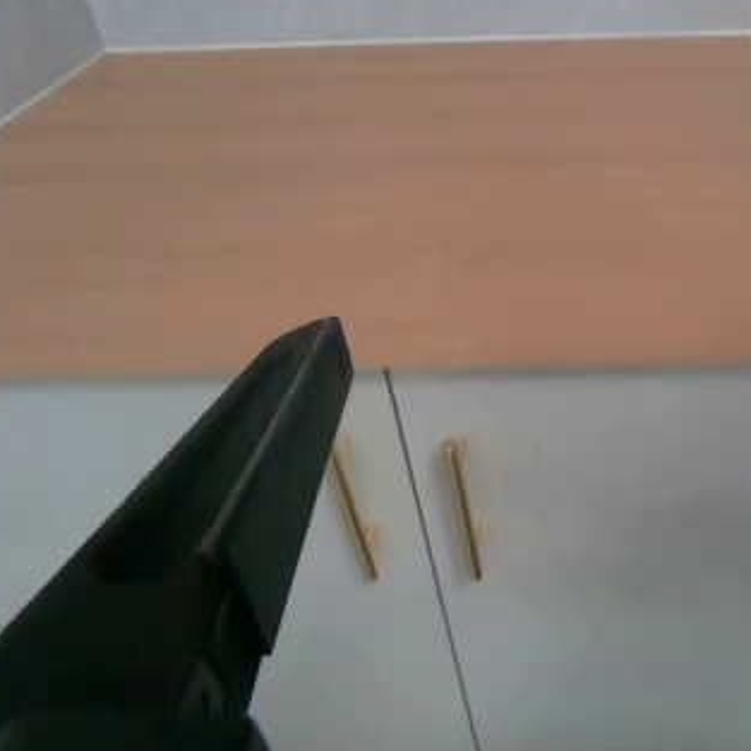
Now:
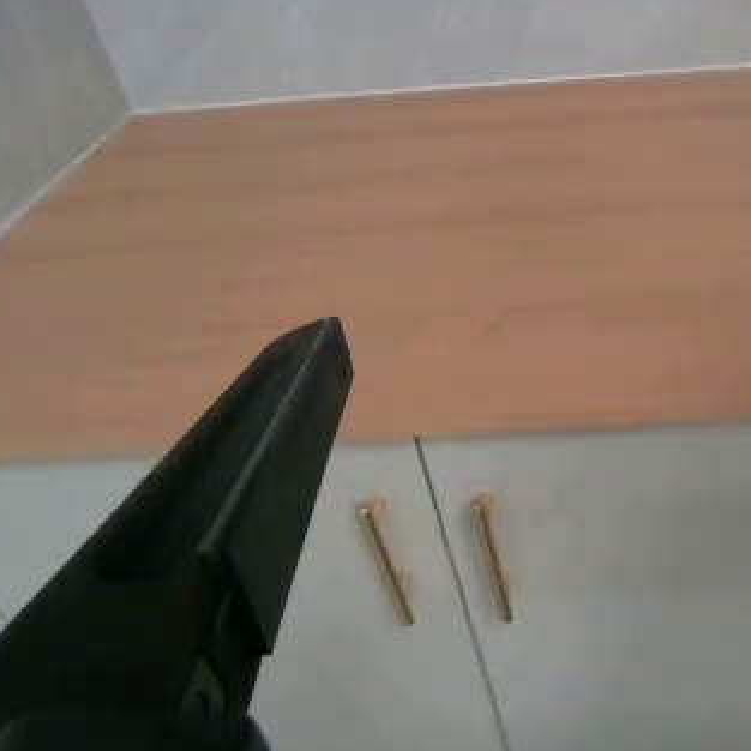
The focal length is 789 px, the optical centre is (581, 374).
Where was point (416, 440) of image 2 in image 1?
[386, 374]
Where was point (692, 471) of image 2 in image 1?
[677, 422]
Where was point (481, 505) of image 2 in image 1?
[453, 448]
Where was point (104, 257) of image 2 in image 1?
[66, 187]
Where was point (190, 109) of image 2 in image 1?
[168, 53]
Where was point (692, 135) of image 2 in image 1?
[687, 95]
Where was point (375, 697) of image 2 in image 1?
[336, 663]
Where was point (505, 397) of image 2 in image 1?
[483, 330]
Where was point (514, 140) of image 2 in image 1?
[504, 92]
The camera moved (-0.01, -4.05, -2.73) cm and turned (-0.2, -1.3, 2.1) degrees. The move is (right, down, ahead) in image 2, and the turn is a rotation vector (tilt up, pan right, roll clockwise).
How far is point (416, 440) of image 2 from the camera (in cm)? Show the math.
In image 1: (386, 374)
Lens distortion: small
Corrected for the turn = (386, 374) rotated by (0.2, 1.3, -2.1) degrees = (405, 378)
Shift in y = 378 − 440 = -62 px
Pixels from centre = 378 − 374 = 4 px
Depth = (focal length × move down − pixels from centre × move ahead) / shift = (789 × (-4.05) − 4 × (-2.73)) / (-62) = (-3195.45 − (-10.92)) / (-62) = -3184.53 / (-62) = 51.4 cm
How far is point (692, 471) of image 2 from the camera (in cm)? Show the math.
In image 1: (677, 422)
Lens distortion: small
Corrected for the turn = (677, 422) rotated by (0.2, 1.3, -2.1) degrees = (697, 415)
Shift in y = 415 − 471 = -56 px
Pixels from centre = 415 − 374 = 41 px
Depth = (focal length × move down − pixels from centre × move ahead) / shift = (789 × (-4.05) − 41 × (-2.73)) / (-56) = (-3195.45 − (-111.93)) / (-56) = -3083.52 / (-56) = 55.1 cm
